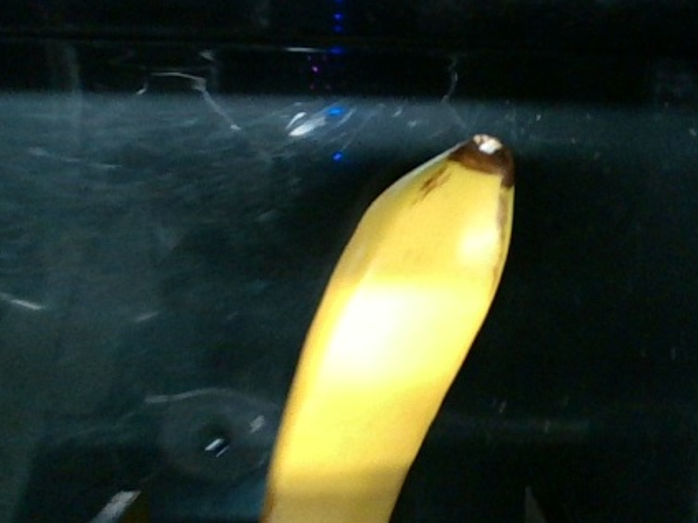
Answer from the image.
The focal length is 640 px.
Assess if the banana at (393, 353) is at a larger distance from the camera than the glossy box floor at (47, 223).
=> no
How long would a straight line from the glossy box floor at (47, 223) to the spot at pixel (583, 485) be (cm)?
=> 17.3 cm
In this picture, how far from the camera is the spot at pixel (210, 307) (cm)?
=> 17.8 cm
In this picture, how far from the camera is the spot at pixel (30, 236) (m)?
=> 0.172 m
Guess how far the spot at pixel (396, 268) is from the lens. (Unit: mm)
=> 139 mm
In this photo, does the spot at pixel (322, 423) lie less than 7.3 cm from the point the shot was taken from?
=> no
